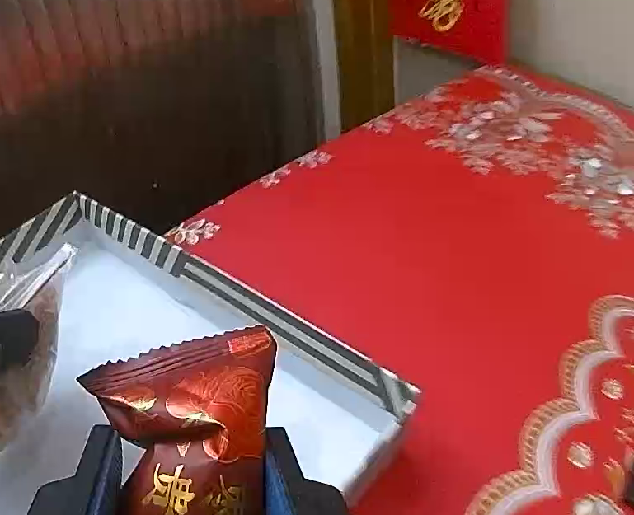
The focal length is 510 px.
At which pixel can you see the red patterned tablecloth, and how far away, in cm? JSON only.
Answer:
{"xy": [481, 245], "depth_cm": 28.9}

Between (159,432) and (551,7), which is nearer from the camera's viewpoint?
(159,432)

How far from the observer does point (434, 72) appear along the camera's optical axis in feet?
2.10

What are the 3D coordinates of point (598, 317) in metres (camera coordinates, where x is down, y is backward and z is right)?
(0.026, -0.247, 0.157)

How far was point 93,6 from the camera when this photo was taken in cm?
38.5

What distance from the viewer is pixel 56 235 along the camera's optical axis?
0.27 metres

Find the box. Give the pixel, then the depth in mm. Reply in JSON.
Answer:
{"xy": [300, 336], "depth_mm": 199}

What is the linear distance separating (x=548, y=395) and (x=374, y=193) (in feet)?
0.55

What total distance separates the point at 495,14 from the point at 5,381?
57.4cm

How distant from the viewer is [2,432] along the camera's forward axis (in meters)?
0.15

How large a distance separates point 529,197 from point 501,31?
28.5 cm

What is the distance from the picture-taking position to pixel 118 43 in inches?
16.60

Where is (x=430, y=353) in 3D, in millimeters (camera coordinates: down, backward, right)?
(43, -231, 54)

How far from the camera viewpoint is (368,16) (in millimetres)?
605

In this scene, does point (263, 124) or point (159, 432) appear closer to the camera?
point (159, 432)

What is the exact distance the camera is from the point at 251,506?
96mm

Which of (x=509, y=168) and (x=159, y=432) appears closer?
(x=159, y=432)

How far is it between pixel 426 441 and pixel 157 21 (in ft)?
1.45

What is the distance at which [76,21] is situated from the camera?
0.38m
